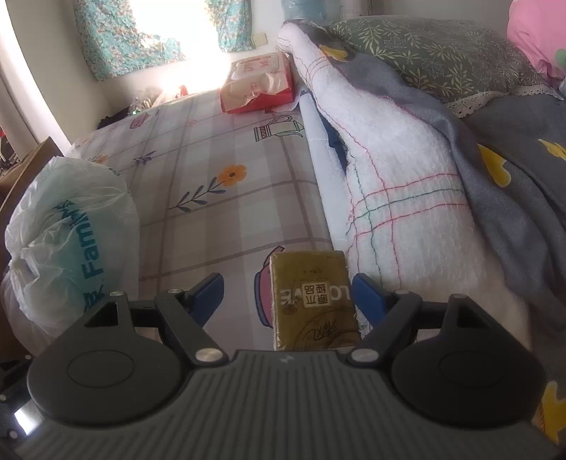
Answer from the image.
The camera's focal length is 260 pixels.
**Give the 3D distance separating the surface at (284, 348) and the surface at (80, 272).
[A] 10.1 inches
[B] 7.2 inches**
B

**Quick one: depth of the surface at (80, 272)?
[A] 10.4 inches
[B] 24.1 inches
[C] 6.9 inches
[D] 15.9 inches**
C

**How far from the camera would you say the surface at (348, 436) is?
[A] 2.2 inches
[B] 1.3 inches**
B

**Of the surface at (284, 348) and the surface at (237, 42), which is a longer way from the camera?
[A] the surface at (237, 42)
[B] the surface at (284, 348)**
A

**Given the surface at (377, 206) and the surface at (278, 205), return the one farther from the camera.
[A] the surface at (278, 205)
[B] the surface at (377, 206)**
A

